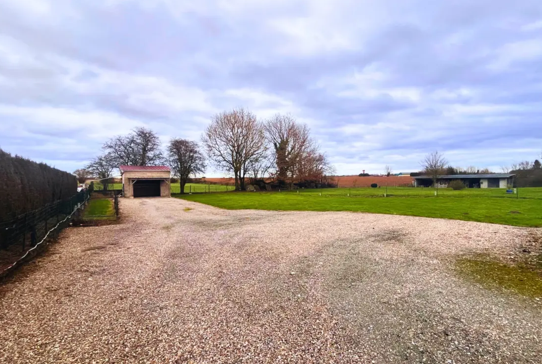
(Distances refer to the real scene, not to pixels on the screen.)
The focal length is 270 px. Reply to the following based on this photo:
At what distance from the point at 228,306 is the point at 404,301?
94.8 inches

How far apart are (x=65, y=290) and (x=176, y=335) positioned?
2543 mm

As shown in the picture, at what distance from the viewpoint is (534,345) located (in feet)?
8.85

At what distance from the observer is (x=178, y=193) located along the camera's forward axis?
1541 inches

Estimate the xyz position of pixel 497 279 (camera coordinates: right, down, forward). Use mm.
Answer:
(3763, 1632, 4514)

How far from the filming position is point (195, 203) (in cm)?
2210

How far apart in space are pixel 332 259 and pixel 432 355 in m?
3.18

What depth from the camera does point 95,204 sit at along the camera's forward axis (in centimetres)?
2077

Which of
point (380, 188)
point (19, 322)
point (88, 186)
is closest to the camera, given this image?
point (19, 322)

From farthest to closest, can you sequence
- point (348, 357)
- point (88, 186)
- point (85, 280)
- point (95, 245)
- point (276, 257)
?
point (88, 186)
point (95, 245)
point (276, 257)
point (85, 280)
point (348, 357)

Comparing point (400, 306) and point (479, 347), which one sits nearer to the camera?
point (479, 347)

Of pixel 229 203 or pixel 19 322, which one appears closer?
pixel 19 322

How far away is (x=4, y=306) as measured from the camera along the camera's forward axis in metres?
3.56

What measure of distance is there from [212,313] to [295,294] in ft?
4.07

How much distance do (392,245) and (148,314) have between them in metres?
5.88

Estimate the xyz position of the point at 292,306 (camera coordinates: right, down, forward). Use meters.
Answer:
(0.29, 1.66, 3.58)

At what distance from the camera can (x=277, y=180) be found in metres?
41.6

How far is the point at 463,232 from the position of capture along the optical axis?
844 cm

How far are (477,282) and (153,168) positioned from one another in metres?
33.0

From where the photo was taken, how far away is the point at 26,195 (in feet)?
26.4

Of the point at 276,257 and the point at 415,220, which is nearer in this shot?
the point at 276,257

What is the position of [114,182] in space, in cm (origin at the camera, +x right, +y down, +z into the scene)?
(-2669, 7, 4535)

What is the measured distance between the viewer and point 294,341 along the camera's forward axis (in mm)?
2776
